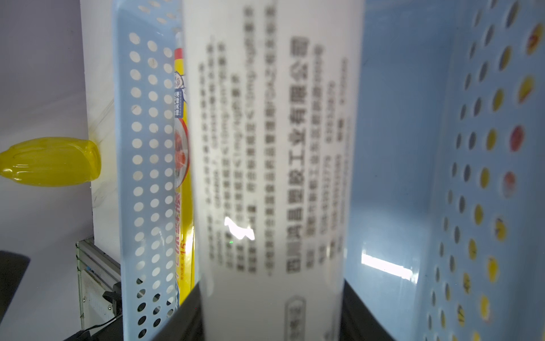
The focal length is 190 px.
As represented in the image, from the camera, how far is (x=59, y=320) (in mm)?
476

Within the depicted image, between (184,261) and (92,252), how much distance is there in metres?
0.396

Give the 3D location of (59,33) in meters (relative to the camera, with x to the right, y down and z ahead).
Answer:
(-0.475, -0.282, 0.431)

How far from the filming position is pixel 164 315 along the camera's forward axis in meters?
0.233

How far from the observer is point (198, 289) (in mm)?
81

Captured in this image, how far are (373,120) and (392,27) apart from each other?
0.061 metres

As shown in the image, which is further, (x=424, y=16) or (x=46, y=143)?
(x=46, y=143)

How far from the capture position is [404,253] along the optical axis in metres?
0.141

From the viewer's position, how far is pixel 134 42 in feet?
0.616

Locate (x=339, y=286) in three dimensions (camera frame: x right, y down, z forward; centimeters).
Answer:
(2.7, 4.2, 7.2)

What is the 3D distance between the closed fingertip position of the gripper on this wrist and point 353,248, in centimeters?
9.6

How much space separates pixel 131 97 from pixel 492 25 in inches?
10.44

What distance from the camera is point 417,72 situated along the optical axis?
129 millimetres

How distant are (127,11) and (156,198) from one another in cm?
17.3

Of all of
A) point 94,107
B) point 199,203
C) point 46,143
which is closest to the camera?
point 199,203

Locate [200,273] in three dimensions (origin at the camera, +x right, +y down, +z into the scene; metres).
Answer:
(-0.024, 0.035, 0.067)

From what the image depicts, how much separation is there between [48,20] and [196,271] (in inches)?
23.93

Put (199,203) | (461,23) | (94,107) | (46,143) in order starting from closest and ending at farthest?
(199,203), (461,23), (46,143), (94,107)

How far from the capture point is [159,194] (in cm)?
22.1

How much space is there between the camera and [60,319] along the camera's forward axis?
47.7cm

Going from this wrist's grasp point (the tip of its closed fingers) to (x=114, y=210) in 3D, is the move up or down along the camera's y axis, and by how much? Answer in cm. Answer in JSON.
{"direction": "down", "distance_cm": 3.0}

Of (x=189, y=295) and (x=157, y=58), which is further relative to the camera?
(x=157, y=58)

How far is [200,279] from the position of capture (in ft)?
0.222

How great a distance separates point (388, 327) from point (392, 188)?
4.03 inches

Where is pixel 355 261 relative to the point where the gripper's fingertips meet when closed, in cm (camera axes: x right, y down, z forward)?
(7.1, 2.2, 6.4)

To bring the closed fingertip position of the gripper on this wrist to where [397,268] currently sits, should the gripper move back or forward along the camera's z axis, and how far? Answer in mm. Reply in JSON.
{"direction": "forward", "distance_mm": 49}

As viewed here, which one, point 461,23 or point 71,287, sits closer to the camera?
point 461,23
